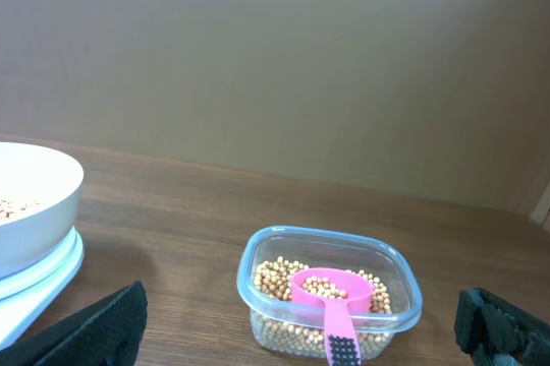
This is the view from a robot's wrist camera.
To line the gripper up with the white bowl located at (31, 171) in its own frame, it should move 289 millimeters to the left and 59 millimeters down.
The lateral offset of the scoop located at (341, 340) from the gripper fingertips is 21 millimeters to the right.
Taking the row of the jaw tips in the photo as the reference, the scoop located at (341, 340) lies below it.
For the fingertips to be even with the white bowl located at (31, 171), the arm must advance 240 millimeters.
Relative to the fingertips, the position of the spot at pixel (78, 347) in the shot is lower.
